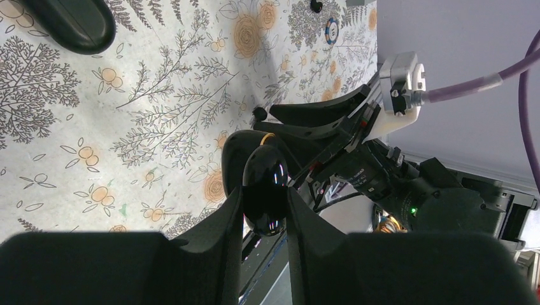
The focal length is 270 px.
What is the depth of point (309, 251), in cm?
6.7
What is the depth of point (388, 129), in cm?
24.6
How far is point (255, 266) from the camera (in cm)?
43.1
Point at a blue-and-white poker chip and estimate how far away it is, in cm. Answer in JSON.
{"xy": [332, 28], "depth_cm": 43.8}
